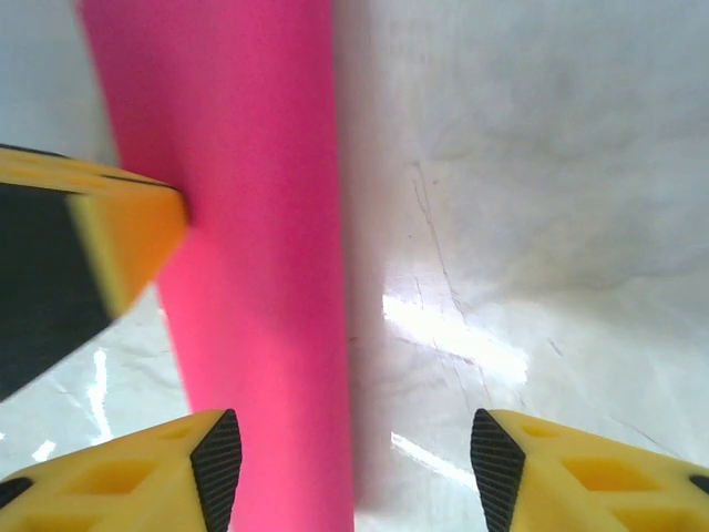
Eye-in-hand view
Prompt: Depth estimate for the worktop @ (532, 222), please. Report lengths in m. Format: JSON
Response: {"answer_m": 0.103}

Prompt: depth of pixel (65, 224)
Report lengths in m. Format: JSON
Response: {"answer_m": 0.100}

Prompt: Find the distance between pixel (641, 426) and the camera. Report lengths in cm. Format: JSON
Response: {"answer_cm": 11.3}

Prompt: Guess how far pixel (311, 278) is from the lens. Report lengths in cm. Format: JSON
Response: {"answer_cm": 12.7}

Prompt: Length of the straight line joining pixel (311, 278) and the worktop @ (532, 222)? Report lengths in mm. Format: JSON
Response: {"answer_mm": 61}

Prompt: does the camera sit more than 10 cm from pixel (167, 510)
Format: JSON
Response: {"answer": false}

